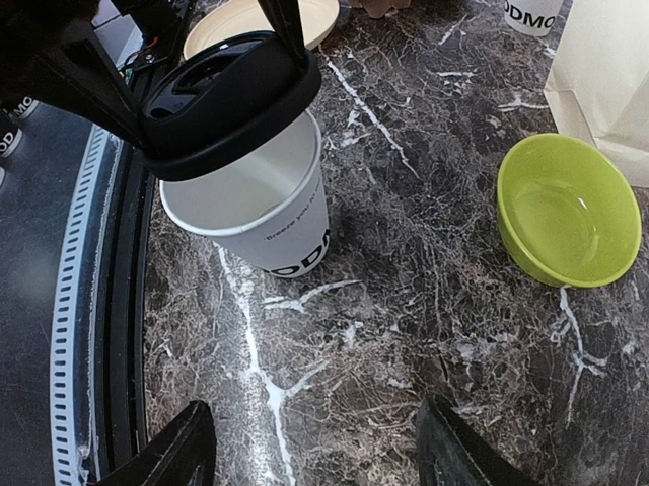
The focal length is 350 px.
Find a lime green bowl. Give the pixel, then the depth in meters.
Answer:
(568, 208), 0.217 meters

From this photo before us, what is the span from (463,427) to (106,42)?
0.76 meters

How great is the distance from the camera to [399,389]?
21.0 centimetres

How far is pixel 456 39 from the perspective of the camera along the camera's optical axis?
0.32m

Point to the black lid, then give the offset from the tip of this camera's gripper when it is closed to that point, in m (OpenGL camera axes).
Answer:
(228, 101), offset (-0.029, 0.099, -0.014)

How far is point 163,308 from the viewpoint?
0.27 m

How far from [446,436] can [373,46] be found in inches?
14.94

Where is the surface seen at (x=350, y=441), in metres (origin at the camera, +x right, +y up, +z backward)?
(0.023, -0.130, -0.202)

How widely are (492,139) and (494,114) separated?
0.03 metres

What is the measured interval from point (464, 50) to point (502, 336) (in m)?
0.30

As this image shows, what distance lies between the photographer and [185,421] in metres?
0.08

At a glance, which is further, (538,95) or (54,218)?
(54,218)

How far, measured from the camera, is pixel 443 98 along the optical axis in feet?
0.96

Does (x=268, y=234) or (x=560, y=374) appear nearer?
(x=268, y=234)

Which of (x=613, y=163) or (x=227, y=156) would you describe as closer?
(x=227, y=156)

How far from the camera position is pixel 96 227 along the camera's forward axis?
314 millimetres

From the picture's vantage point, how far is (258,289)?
0.839 feet

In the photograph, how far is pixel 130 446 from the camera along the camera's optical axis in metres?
0.22

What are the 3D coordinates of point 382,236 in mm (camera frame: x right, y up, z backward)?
(50, 5, -253)
